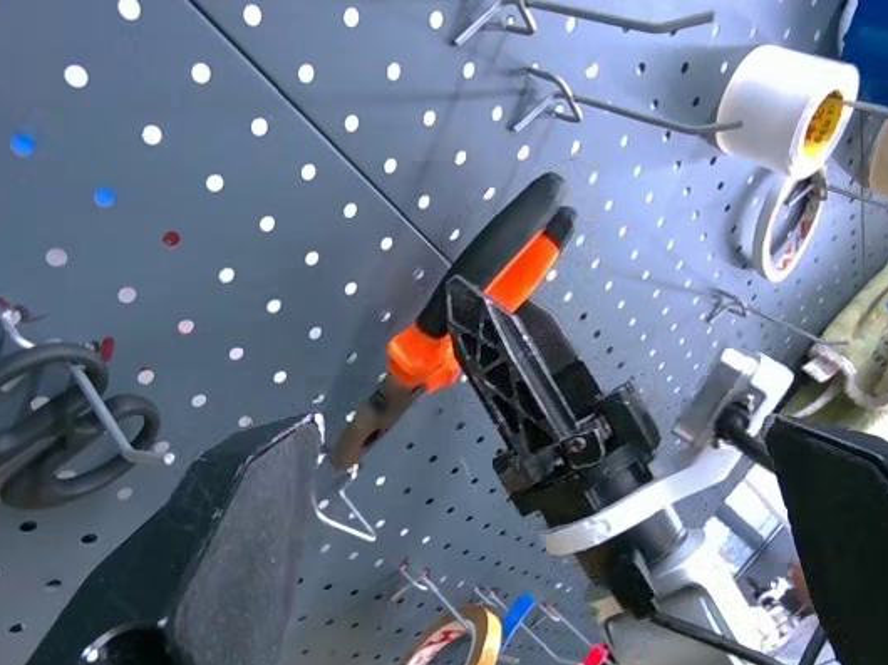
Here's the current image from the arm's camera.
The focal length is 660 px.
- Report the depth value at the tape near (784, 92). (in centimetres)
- about 33.5cm
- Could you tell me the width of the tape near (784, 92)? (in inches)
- about 2.7in
